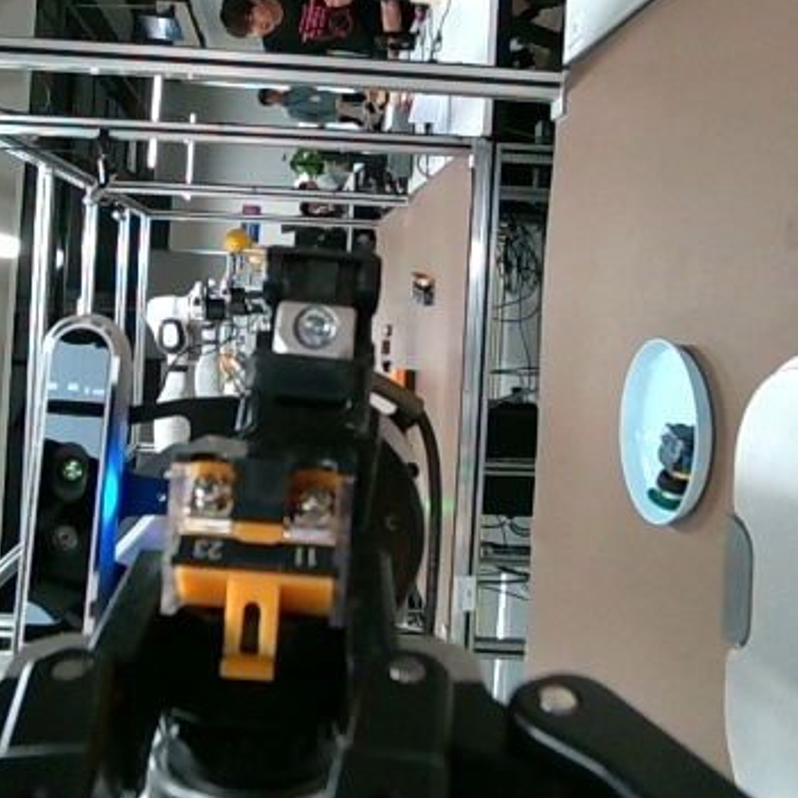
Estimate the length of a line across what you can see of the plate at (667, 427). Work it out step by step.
Real size ≈ 17.6 cm
Opposite edges: (666, 343), (666, 522)
Size in pixels = 522 - 343 = 179 px
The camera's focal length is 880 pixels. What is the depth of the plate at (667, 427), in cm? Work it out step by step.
Distance from the camera = focal length * real size / size in pixels = 880 * 17.6 / 179 = 86.5 cm
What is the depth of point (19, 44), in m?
1.327
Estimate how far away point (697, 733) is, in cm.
79.4
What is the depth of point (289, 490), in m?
0.137
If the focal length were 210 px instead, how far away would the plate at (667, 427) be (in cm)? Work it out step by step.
Distance from the camera = focal length * real size / size in pixels = 210 * 17.6 / 179 = 20.6 cm
